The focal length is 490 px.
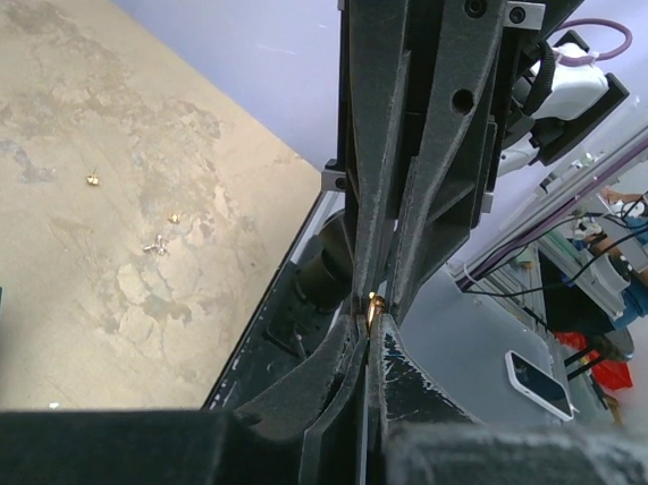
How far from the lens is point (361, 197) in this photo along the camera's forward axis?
162 millimetres

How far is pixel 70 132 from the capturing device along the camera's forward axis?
55.9cm

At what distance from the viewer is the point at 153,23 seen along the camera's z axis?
0.779 m

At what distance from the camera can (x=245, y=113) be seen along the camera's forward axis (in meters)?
0.788

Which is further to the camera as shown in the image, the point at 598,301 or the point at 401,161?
the point at 598,301

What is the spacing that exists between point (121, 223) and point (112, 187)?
0.154ft

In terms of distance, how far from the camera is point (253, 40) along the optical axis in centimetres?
75.2

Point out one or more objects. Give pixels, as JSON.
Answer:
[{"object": "small gold ring", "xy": [375, 306]}]

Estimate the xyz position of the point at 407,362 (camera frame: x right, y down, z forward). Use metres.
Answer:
(0.018, 0.025, 0.101)

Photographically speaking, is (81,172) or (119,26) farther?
(119,26)

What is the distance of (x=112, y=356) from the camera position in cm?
43.6

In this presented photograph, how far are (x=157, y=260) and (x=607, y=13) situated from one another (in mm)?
679

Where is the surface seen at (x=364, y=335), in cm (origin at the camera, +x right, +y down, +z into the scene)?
(1.0, 2.3, 12.0)

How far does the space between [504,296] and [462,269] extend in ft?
0.458

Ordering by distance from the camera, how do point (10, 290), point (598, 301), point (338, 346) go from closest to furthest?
point (338, 346) → point (10, 290) → point (598, 301)

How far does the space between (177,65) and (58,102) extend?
0.736ft

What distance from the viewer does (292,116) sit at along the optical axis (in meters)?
0.800

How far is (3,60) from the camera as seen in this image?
1.853ft
